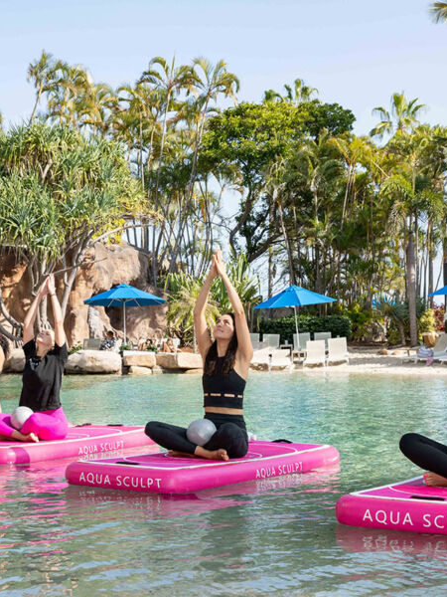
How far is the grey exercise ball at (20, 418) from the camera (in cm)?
907.8
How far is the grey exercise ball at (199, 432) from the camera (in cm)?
750.8
